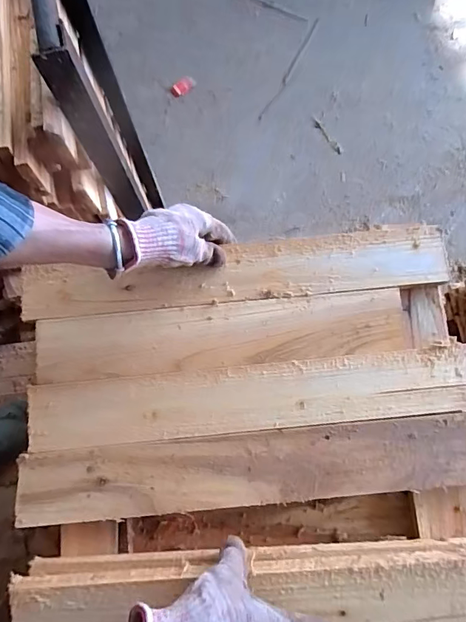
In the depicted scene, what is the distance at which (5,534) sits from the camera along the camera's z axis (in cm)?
87.2

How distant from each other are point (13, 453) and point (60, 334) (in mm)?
495

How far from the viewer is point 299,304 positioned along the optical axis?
0.51 m

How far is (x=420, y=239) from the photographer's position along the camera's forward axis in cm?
52.3

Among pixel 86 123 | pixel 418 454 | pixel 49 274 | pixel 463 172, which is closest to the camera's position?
pixel 418 454

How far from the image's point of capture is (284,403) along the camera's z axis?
48.1 cm

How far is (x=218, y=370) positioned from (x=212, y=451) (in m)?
0.09

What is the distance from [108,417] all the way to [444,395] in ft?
1.21

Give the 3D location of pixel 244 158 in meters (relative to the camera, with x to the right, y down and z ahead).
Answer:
(0.060, -0.779, 2.239)

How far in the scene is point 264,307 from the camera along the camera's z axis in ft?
1.67

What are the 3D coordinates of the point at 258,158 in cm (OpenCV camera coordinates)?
(13.1, -77.2, 222.8)

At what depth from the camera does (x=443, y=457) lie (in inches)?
18.38

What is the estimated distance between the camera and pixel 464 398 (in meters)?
0.48

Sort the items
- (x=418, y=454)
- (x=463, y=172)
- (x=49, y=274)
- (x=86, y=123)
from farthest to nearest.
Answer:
(x=463, y=172), (x=86, y=123), (x=49, y=274), (x=418, y=454)

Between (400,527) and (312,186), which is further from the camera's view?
(312,186)

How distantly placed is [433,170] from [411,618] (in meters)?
2.12

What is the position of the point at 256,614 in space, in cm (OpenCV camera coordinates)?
(2.0, 25.8, 37.3)

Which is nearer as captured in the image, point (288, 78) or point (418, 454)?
point (418, 454)

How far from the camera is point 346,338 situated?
1.634 ft

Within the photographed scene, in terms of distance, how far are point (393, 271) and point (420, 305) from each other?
0.180ft

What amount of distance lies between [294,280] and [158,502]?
0.28 metres

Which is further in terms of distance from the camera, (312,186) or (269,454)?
(312,186)

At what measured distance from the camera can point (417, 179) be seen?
2.11 meters
